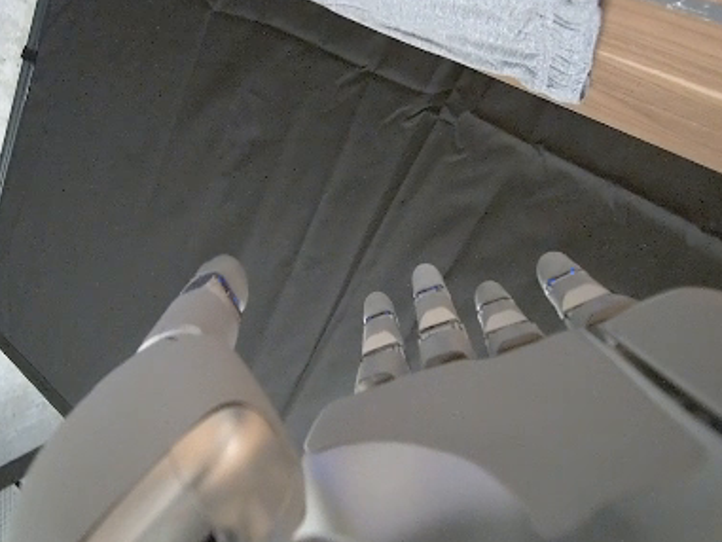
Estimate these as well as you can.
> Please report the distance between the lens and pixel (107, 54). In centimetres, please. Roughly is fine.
Its depth is about 69 centimetres.
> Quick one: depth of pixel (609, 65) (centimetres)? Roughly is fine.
Pixel (609, 65) sits about 36 centimetres away.
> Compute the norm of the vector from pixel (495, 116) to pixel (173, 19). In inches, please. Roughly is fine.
Somewhere around 21 inches.
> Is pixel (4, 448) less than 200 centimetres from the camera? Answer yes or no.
Yes.
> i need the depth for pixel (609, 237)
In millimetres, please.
Around 500 millimetres.
